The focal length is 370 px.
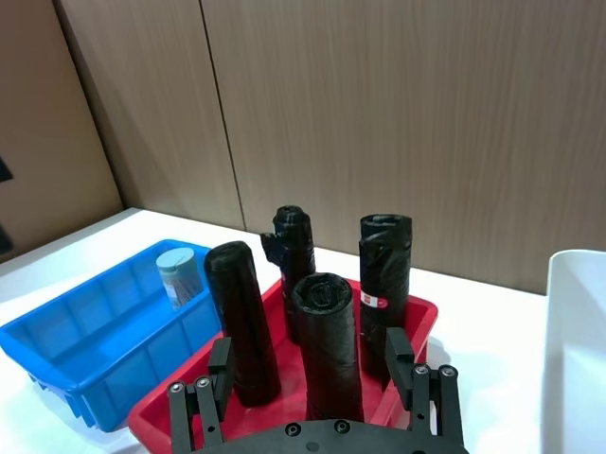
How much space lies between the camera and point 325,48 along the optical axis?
1.603 ft

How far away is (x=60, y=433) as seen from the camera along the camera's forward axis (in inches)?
14.43

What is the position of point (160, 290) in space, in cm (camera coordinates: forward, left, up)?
(56.0, 21.2, -9.5)

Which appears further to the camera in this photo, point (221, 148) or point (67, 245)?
point (67, 245)

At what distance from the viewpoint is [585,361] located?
14.37 inches

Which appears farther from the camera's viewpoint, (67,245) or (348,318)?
(67,245)

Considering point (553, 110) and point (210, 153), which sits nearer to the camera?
point (553, 110)

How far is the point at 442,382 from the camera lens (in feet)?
0.434

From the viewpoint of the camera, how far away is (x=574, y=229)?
418mm

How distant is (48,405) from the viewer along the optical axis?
0.399 meters

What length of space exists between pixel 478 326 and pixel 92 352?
0.473m

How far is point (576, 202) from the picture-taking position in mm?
406

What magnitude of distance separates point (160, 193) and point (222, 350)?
759mm

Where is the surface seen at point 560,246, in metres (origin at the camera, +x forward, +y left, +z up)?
(0.434, -0.304, -0.022)

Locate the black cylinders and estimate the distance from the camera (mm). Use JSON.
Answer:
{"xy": [328, 346], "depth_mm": 244}

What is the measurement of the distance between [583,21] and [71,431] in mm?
627

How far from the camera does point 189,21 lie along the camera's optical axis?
0.592 metres

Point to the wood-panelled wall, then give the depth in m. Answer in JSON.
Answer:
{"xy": [379, 113], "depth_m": 0.486}

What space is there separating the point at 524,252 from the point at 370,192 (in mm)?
211
